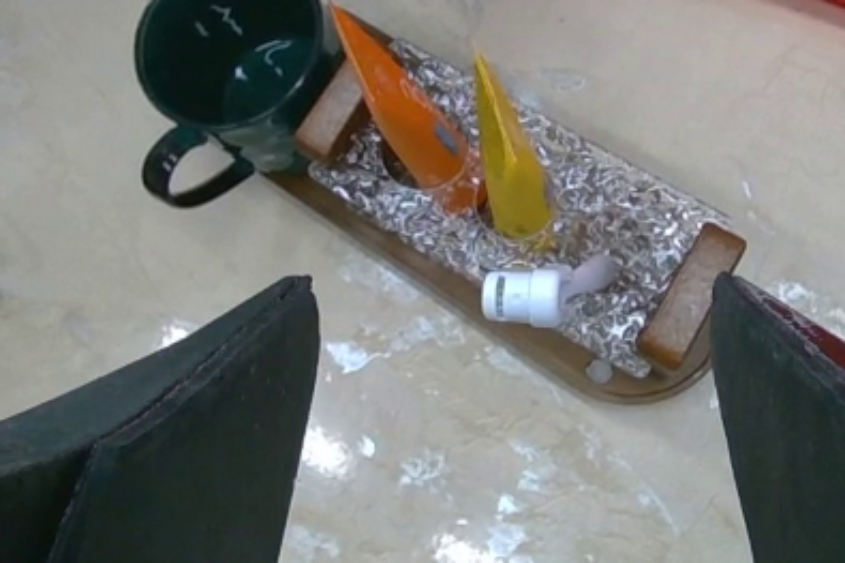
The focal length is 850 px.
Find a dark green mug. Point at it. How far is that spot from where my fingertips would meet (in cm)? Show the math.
Where the fingertips would meet: pixel (511, 294), depth ≈ 14.9 cm
Dark green mug: pixel (238, 50), depth ≈ 44.3 cm
Ahead = object depth − fingertip depth = 44.3 − 14.9 = 29.4 cm
Right of the fingertips ≈ -14.7 cm
Down from the fingertips ≈ -9.3 cm
Straight-line distance = √(ahead² + right² + down²) = √(29.4² + (-14.7)² + (-9.3)²) = 34.2 cm
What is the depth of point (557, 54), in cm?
47.5
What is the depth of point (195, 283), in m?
0.47
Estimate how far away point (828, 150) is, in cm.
44.1
